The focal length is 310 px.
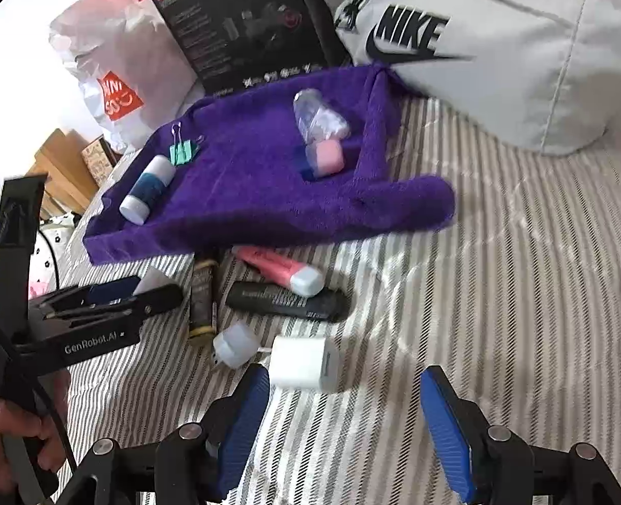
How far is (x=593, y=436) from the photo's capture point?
3.36 inches

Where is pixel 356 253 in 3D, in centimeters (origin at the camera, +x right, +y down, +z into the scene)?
(2.9, 0.1, 19.8)

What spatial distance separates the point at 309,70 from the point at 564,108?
32.9cm

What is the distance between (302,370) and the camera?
0.464ft

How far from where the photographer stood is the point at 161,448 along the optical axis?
0.061 metres

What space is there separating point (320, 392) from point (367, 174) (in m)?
0.124

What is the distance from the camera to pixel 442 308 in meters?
0.158

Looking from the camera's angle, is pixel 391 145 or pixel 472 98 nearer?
pixel 472 98

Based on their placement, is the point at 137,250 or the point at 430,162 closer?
the point at 430,162

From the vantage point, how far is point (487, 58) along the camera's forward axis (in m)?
0.165

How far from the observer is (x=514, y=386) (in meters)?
0.119

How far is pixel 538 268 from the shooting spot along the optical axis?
0.147 m

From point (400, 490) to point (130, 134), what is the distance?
23.32 inches

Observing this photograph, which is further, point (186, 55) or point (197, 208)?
point (186, 55)

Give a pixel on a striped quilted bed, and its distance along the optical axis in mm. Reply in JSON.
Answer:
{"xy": [568, 301], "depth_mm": 130}

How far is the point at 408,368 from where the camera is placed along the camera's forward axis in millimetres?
146

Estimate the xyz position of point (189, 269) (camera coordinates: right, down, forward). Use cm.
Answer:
(-10.2, 1.2, 25.0)

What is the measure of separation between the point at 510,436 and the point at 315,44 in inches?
17.09
